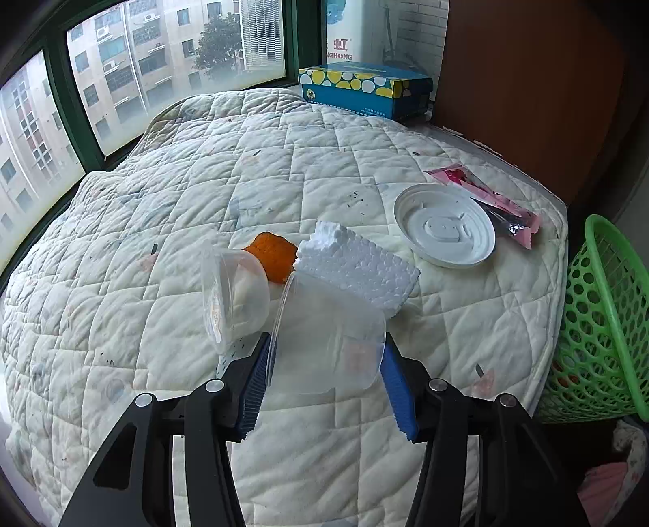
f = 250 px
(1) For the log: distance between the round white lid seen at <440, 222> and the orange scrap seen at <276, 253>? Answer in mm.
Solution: around 147 mm
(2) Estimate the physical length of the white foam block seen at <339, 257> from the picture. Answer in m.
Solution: around 0.060 m
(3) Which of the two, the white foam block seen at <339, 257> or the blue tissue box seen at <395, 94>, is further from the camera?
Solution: the blue tissue box
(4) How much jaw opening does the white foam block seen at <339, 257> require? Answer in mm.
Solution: around 28 mm
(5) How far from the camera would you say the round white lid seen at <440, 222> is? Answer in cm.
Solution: around 20.6 cm
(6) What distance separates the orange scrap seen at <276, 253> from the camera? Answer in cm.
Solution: around 17.5 cm
